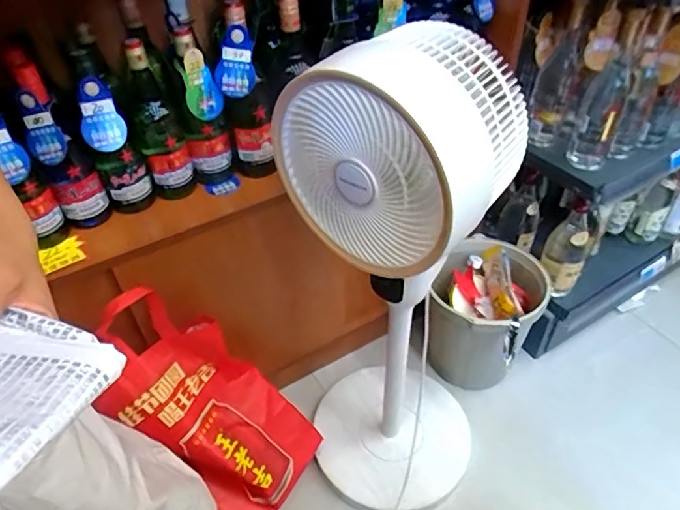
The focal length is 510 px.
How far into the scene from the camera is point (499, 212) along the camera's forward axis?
50.39 inches

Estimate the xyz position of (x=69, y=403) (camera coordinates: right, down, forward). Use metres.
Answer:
(-0.137, 0.075, 0.253)

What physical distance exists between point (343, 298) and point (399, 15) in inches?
23.44

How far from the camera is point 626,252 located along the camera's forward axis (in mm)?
1340

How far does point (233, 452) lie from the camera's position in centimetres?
88.6

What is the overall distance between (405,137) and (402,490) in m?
0.742

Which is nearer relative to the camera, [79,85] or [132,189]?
[79,85]

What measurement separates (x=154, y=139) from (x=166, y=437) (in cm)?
47.5

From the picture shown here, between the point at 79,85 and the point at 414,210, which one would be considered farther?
the point at 79,85

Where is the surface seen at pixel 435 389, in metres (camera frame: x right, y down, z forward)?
(0.218, 0.307, 1.164)

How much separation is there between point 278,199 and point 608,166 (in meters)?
0.709

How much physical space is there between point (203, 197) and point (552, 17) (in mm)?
705

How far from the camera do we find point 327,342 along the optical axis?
1256 mm

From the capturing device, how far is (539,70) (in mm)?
1038

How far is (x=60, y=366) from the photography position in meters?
0.276

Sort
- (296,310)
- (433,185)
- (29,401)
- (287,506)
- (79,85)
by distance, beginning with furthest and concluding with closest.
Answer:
1. (296,310)
2. (287,506)
3. (79,85)
4. (433,185)
5. (29,401)

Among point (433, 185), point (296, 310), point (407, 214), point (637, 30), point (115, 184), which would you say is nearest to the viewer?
point (433, 185)

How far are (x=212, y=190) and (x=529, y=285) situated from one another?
2.338 feet

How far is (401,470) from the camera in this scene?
0.989 meters

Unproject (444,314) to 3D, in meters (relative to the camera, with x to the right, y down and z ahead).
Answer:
(0.213, 0.120, 1.037)

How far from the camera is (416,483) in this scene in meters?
1.006

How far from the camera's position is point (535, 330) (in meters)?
1.195

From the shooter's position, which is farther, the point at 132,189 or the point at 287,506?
the point at 287,506
